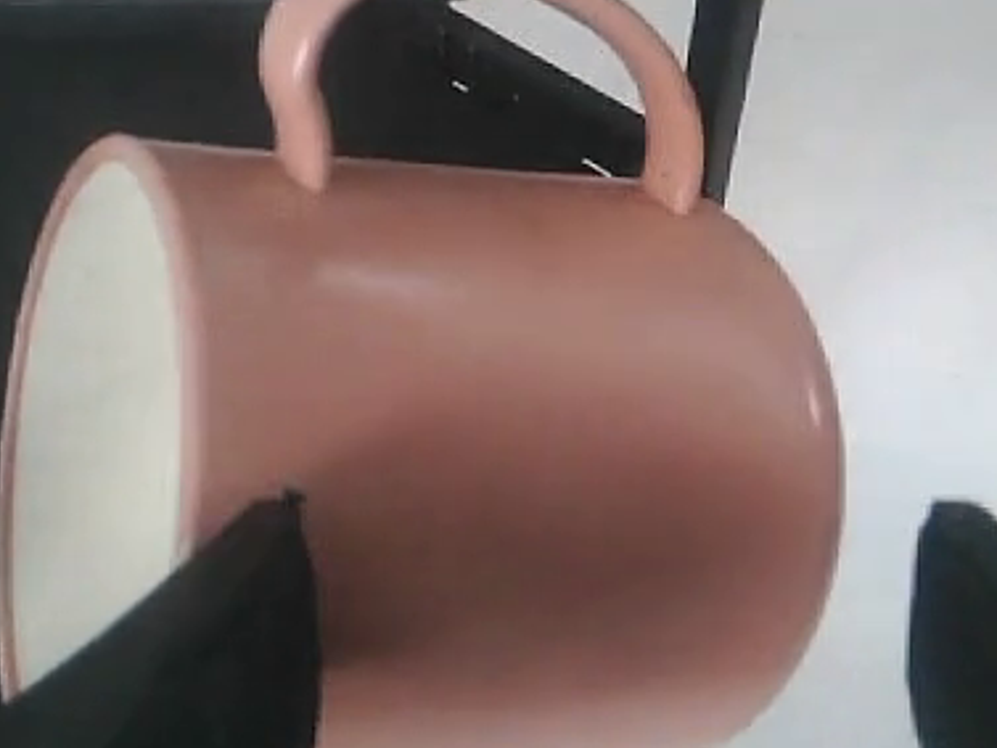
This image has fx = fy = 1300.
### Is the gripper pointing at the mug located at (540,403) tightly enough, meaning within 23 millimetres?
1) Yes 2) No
1)

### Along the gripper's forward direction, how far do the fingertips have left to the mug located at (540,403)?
2.4 centimetres

